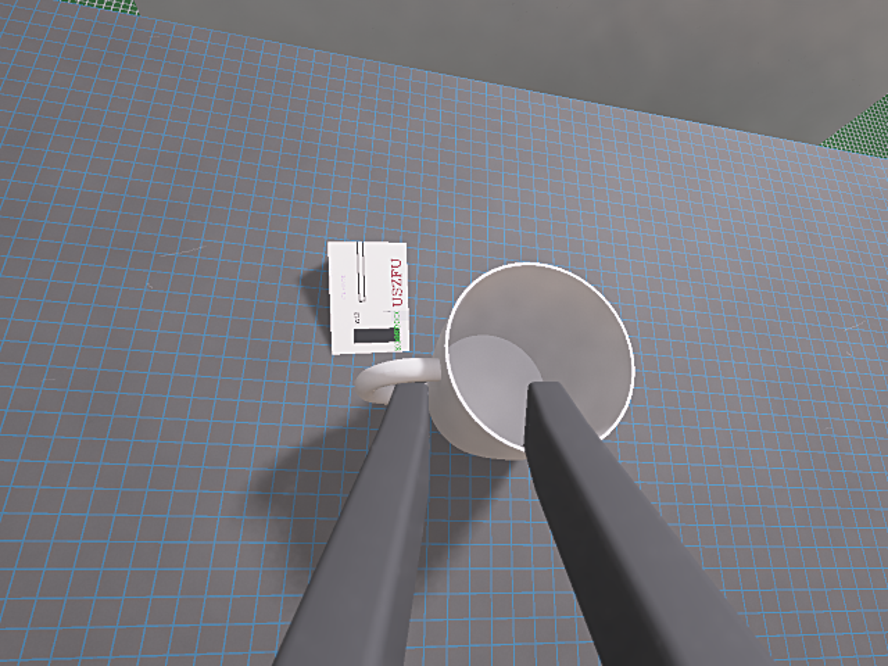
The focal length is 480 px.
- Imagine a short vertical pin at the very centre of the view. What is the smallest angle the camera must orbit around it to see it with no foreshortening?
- 67 deg
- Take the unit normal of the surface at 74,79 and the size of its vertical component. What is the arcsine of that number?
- 90 deg
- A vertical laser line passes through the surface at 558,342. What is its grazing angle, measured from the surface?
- 5 deg
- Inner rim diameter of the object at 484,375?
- 8.1 cm
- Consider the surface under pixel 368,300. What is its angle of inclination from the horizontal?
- 20 deg
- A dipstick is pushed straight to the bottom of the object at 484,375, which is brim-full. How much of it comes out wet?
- 7.9 cm
